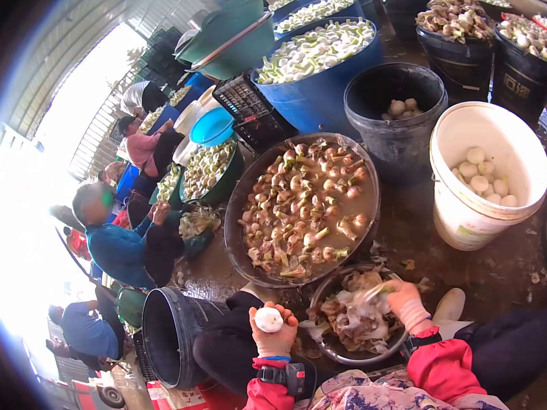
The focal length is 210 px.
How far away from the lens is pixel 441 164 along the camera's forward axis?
0.32 meters

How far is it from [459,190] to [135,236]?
4.343 feet

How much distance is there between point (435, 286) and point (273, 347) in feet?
1.73

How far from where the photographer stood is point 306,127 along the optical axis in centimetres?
93.5

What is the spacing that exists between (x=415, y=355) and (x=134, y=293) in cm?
177.8

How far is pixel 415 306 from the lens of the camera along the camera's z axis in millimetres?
308

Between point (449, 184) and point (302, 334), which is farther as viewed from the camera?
point (302, 334)

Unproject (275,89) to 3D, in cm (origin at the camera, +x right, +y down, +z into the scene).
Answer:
(-0.8, -44.3, 73.3)

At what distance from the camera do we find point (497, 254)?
1.252 ft

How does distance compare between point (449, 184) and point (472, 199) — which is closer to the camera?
point (472, 199)

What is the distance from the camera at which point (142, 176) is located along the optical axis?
80.34 inches

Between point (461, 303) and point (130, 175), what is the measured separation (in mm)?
2897

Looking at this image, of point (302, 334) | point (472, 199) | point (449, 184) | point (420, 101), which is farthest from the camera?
point (302, 334)

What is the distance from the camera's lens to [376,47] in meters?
0.56

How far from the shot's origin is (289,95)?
2.361 feet

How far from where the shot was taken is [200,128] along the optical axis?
4.402ft

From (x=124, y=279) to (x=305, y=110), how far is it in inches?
59.33

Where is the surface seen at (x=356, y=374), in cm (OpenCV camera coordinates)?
(16.2, 37.6, 32.9)

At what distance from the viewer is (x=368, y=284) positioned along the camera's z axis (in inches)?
20.42

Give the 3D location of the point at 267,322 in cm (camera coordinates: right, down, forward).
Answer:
(-2.1, 23.9, 39.0)

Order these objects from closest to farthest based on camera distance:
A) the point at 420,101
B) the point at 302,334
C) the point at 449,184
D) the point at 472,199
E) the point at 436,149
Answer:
1. the point at 472,199
2. the point at 449,184
3. the point at 436,149
4. the point at 420,101
5. the point at 302,334

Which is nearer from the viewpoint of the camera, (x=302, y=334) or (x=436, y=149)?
(x=436, y=149)

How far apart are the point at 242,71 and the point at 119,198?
207.0cm
